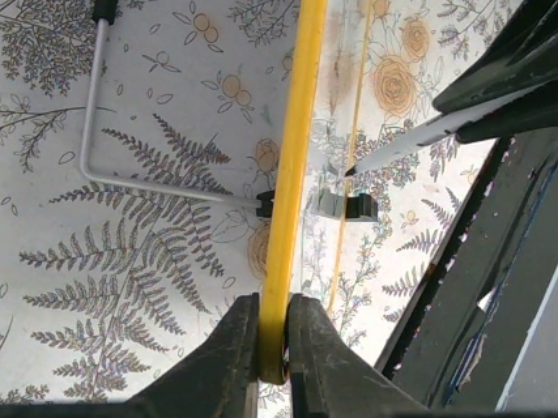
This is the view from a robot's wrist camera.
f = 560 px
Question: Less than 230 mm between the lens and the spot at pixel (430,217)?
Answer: No.

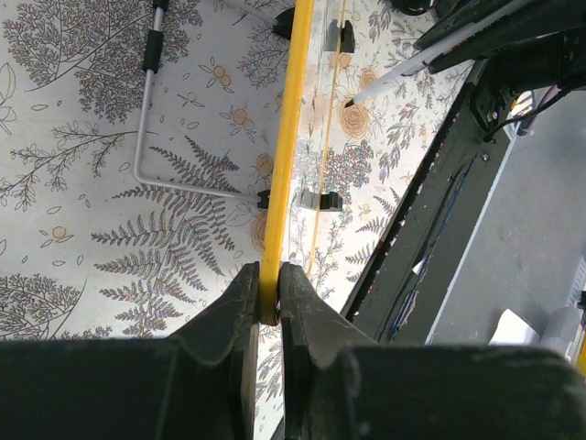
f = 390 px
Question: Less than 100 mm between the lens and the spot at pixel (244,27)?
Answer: No.

